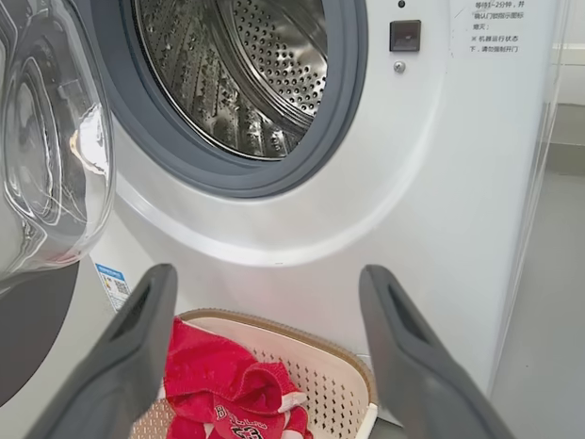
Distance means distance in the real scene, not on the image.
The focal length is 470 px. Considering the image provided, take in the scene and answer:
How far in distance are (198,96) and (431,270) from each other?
1.736 feet

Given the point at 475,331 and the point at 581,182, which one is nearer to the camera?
the point at 475,331

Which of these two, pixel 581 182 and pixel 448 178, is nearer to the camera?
pixel 448 178

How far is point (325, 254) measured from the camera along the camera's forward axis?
1.609ft

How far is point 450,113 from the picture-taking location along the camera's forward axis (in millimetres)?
362

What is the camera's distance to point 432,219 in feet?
1.35

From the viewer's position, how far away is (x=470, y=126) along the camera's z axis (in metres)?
0.36

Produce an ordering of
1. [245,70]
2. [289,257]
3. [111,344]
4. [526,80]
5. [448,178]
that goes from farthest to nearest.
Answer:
[245,70] → [289,257] → [448,178] → [526,80] → [111,344]

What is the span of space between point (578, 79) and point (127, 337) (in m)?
1.43

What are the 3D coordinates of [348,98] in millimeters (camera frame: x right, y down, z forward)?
(47, -105, 412)

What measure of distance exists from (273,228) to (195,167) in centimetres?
12.5

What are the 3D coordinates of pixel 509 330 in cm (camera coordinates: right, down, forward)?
(33.5, 17.3, 74.1)

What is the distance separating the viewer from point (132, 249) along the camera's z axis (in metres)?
0.67

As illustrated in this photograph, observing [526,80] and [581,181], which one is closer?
[526,80]

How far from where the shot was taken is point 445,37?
13.79 inches

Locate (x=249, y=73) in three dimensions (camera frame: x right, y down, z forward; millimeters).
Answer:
(-85, -276, 887)

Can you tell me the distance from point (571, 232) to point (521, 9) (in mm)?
771

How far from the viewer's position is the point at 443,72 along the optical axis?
1.188 feet

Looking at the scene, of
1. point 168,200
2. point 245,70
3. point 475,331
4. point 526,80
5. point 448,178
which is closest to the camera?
point 526,80

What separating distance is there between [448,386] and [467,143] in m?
0.32

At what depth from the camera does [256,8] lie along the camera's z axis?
828mm

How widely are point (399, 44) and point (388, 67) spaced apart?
0.065 feet

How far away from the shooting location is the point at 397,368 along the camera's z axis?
86 millimetres
